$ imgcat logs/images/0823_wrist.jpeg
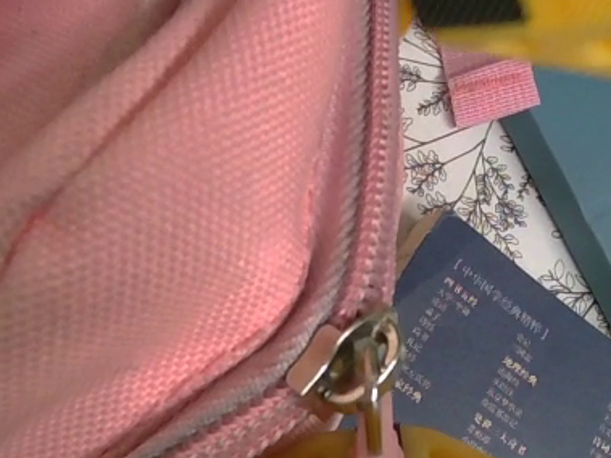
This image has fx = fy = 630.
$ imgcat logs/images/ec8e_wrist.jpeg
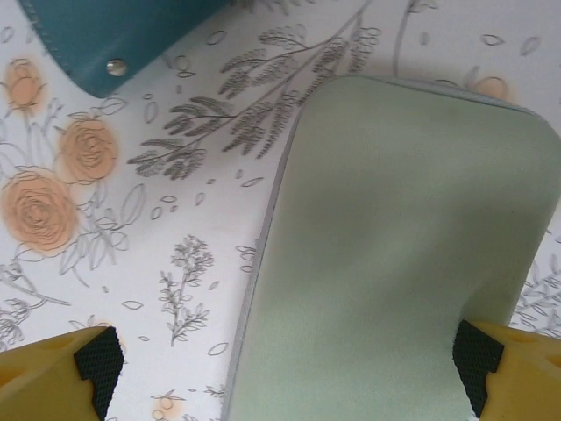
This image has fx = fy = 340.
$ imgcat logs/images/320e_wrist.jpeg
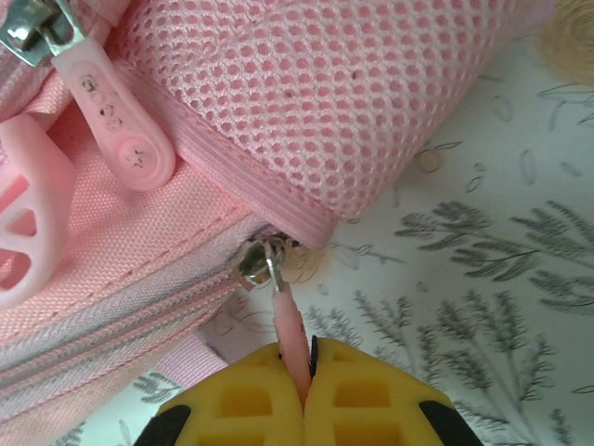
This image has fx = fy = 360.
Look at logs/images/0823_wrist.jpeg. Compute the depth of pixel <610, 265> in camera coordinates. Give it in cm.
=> 17.6
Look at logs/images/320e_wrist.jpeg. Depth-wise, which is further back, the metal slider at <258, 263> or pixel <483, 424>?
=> pixel <483, 424>
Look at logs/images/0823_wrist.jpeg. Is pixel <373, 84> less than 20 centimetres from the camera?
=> yes
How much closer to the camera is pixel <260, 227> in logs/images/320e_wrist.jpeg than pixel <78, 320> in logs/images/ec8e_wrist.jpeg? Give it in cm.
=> 6.9
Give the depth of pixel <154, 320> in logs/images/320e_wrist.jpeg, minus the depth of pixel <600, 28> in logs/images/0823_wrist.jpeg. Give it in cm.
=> 3.1
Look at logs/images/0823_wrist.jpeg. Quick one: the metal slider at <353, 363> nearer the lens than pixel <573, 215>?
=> yes
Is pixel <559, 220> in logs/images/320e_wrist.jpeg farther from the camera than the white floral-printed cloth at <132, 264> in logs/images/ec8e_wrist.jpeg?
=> no
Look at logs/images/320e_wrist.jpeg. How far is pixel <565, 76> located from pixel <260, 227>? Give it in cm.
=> 12.9
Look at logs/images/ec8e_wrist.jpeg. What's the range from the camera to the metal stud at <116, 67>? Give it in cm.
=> 12.1
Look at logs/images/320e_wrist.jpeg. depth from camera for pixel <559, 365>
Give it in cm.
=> 12.0
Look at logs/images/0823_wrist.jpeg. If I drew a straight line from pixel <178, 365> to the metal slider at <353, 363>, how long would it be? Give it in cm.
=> 1.9
